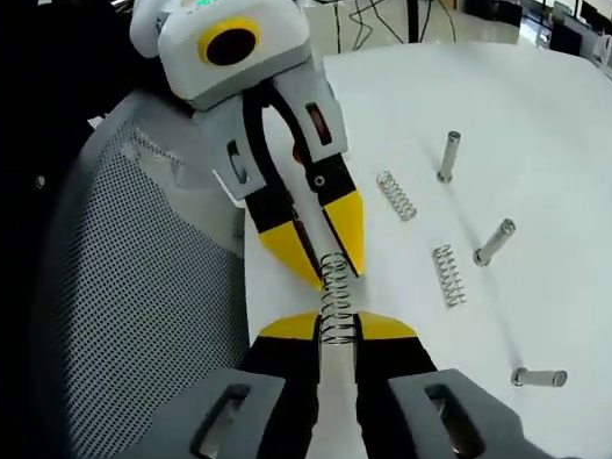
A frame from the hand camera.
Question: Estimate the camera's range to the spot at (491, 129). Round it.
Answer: 23cm

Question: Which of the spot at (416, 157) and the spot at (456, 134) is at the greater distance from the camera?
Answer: the spot at (416, 157)

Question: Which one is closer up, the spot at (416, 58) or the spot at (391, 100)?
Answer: the spot at (391, 100)

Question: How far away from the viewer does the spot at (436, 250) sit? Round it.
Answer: 19cm

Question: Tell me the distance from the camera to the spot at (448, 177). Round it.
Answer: 21cm

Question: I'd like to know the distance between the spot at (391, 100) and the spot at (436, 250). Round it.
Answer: 23cm

